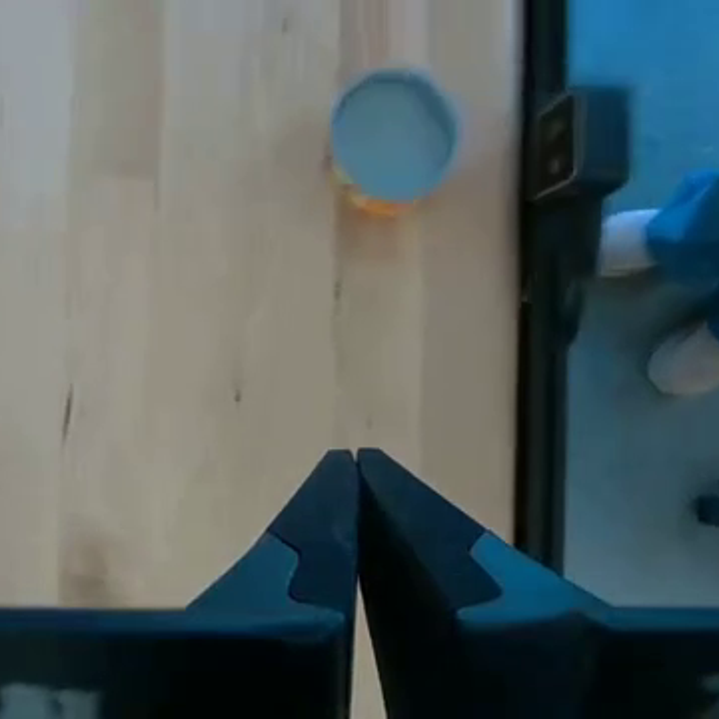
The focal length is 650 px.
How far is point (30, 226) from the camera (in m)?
0.34
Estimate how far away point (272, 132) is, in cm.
34.5
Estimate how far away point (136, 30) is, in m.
0.34
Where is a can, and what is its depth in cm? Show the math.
Pixel: (394, 118)
Opposite edges: (330, 142), (458, 142)
Size in the image = 458 - 330 = 128 px
Physical size: about 6.3 cm
Depth = focal length * physical size / size in the image = 650 * 6.3 / 128 = 32.0 cm
